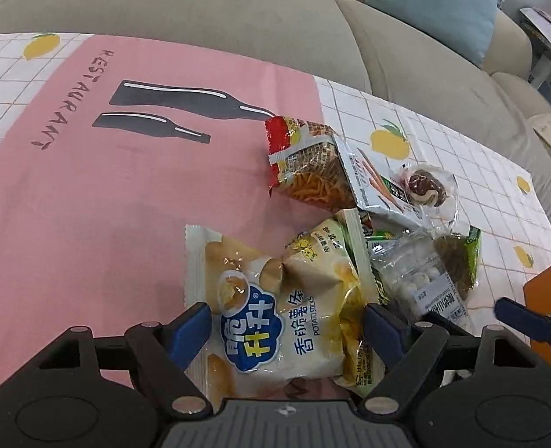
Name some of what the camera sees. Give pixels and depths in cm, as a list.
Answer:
- potato stick bag [268,315]: 13.7 cm
- tablecloth [65,183]: 19.5 cm

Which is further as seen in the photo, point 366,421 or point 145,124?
point 145,124

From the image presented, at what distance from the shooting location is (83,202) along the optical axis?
0.633ft

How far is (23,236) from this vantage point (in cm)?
16.4

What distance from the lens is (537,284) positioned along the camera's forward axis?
279 mm

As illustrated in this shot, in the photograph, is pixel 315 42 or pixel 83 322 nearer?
pixel 83 322

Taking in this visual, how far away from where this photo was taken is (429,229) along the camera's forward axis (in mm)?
252

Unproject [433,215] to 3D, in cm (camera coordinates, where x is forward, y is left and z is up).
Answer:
(26.3, -13.8, 0.8)

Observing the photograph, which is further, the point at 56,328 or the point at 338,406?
the point at 56,328

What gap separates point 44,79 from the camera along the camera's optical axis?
0.244m

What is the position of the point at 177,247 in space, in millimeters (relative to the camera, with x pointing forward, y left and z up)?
(199, 62, -14)

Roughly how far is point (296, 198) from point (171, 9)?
1.226 feet

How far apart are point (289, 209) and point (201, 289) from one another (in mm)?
118

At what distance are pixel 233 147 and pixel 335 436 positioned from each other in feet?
0.796

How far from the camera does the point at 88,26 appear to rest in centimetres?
32.8

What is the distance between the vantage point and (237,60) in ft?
1.174

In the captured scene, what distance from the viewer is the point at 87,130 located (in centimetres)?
22.7

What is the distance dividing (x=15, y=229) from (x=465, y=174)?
1.602 feet
